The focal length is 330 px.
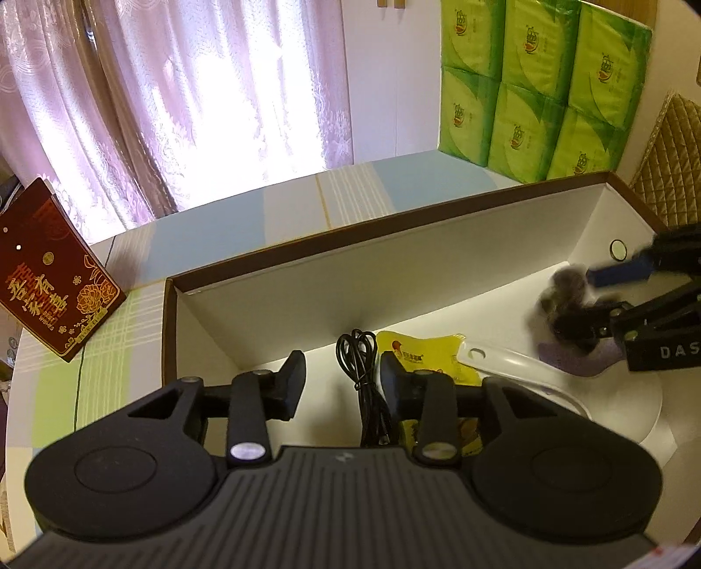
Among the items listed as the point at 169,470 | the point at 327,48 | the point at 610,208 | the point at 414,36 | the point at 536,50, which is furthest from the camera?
the point at 327,48

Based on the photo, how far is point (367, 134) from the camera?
1.081 meters

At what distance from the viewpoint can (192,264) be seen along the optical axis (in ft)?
1.060

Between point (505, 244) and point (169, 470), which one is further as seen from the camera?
point (505, 244)

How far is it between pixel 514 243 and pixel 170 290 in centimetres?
23.6

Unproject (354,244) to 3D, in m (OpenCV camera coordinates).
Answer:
(0.005, -0.018, 0.176)

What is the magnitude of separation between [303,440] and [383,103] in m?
0.924

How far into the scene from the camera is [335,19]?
0.856 metres

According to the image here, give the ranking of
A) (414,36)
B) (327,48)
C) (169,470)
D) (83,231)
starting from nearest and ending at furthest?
(169,470)
(414,36)
(327,48)
(83,231)

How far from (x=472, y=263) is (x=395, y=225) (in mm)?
84

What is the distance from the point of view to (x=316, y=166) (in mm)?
1314

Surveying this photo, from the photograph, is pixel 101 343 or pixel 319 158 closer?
pixel 101 343

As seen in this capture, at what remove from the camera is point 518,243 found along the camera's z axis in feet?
0.750

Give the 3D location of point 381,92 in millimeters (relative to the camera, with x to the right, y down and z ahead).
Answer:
(108, -540, 837)

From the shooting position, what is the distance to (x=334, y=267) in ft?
0.603

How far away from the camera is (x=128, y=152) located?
3.028 ft

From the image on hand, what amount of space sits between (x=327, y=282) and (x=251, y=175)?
1.200 metres

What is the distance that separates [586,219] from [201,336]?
12.84 inches

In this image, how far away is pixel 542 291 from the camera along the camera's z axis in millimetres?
267

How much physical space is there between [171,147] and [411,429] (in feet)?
3.964

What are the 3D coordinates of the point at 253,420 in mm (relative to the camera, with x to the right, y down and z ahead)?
(-22, 34, 71)

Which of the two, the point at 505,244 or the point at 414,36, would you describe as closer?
the point at 505,244

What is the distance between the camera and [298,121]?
1.138 m
